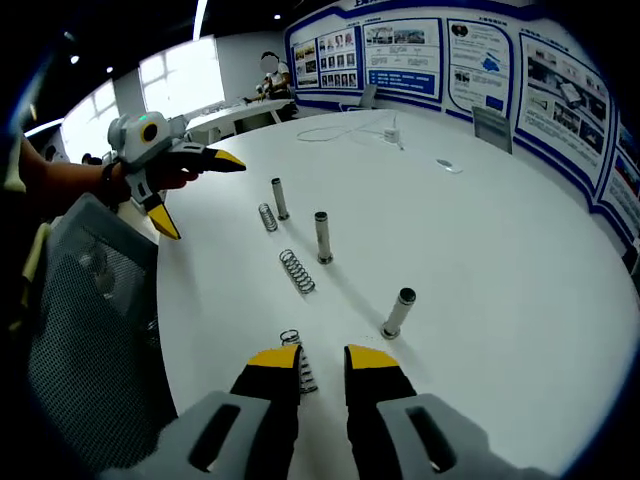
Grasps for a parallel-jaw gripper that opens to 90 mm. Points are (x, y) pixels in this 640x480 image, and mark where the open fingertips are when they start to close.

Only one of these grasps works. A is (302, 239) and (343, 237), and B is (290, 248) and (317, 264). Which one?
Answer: A

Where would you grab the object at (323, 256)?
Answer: [[299, 232], [349, 248]]

